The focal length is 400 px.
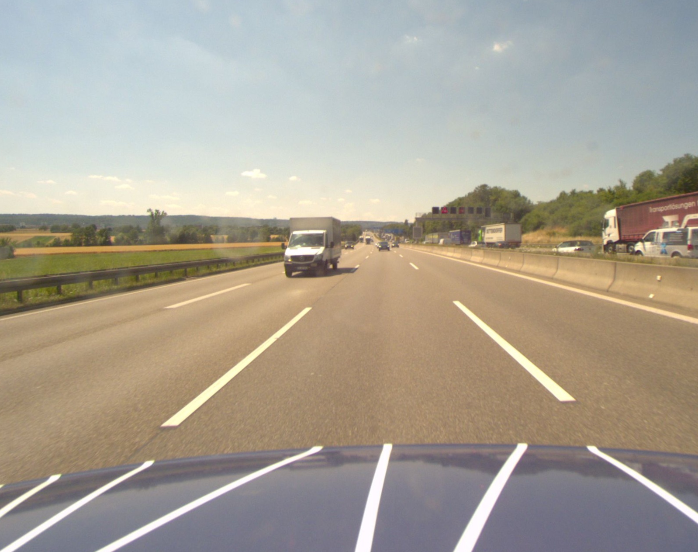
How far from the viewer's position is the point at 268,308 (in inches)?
427

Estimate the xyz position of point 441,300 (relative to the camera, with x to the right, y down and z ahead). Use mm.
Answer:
(2604, 641, 10839)

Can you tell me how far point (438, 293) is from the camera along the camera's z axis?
12107mm

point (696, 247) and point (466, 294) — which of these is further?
point (696, 247)

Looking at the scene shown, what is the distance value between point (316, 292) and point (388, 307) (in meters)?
4.14

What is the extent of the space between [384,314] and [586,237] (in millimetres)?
57892

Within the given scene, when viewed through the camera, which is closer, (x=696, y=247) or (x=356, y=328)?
(x=356, y=328)

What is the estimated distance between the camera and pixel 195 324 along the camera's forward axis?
30.6 ft

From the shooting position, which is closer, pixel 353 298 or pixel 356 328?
pixel 356 328

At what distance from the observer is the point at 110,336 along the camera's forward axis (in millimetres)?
8422

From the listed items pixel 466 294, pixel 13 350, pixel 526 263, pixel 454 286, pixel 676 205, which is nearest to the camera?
pixel 13 350

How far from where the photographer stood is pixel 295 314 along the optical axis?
9892 mm

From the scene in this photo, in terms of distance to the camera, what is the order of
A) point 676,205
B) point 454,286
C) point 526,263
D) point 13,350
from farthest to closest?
point 676,205, point 526,263, point 454,286, point 13,350

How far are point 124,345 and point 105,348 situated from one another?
0.26 metres

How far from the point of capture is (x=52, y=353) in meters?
7.29

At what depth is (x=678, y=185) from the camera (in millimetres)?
52363

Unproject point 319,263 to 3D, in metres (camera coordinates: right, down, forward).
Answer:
(-1.29, -0.63, 18.97)

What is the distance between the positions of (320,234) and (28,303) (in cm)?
1135

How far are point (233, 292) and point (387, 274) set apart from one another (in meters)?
7.48

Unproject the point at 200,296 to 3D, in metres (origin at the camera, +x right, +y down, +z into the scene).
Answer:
(-4.97, 0.63, 14.30)

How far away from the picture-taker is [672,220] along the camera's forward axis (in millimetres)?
23413

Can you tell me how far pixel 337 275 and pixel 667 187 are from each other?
59912mm

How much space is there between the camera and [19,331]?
31.5ft
